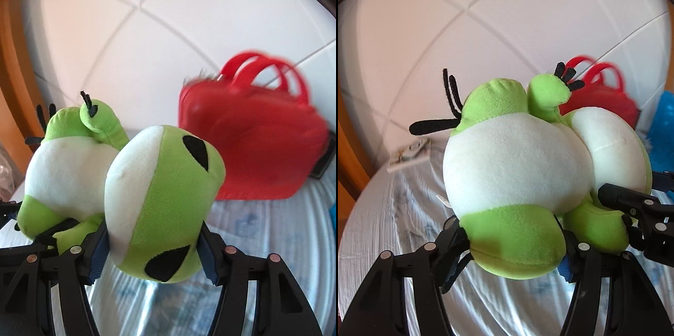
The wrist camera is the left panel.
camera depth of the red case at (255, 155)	23.9 cm
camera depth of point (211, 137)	23.2 cm
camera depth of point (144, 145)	9.8 cm
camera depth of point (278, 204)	31.5 cm
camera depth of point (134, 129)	56.0 cm
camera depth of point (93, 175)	12.4 cm
